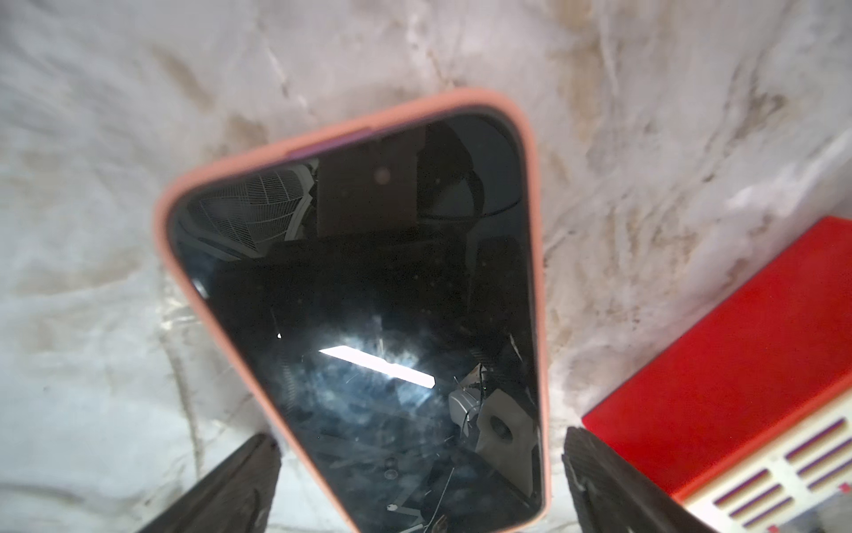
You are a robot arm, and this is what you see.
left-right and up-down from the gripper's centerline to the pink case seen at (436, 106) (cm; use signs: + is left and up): [0, 9]
